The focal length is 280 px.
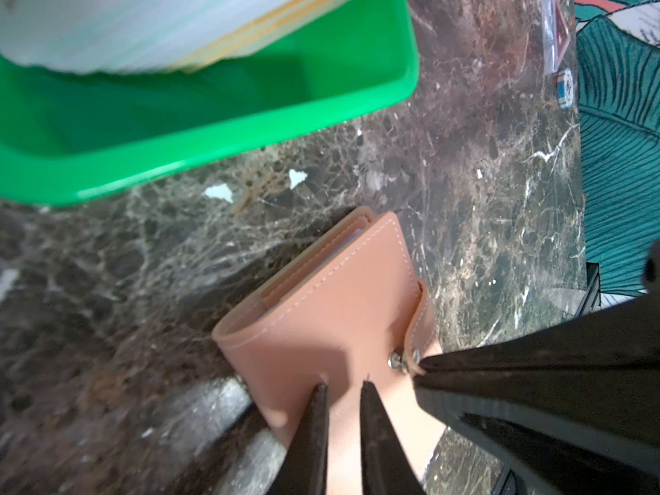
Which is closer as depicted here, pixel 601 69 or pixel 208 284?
pixel 208 284

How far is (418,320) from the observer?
11.6 cm

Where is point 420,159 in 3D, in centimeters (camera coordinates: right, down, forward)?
(5.0, -4.5, 14.8)

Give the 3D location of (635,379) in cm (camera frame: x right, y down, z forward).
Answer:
(7.3, 2.9, 6.4)

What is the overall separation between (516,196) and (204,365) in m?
0.259

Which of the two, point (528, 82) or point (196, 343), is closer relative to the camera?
point (196, 343)

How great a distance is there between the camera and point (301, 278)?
100mm

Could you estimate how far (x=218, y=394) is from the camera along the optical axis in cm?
8.9

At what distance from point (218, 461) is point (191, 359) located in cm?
3.3

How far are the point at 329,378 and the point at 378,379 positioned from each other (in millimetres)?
25

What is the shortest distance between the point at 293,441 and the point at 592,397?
74mm

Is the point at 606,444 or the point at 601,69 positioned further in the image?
the point at 601,69

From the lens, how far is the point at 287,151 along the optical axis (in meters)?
0.100

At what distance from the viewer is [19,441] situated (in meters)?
0.065

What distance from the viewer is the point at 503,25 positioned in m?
0.207

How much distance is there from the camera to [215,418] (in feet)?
0.292

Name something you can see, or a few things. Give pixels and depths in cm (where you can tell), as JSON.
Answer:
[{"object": "whitish credit cards", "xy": [125, 34], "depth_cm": 5.7}, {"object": "round poker chip", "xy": [565, 88], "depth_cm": 29.8}, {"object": "tan card holder", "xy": [330, 308], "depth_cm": 9.4}, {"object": "green tray", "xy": [210, 128]}]

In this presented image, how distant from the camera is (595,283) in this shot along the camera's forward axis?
0.454 m
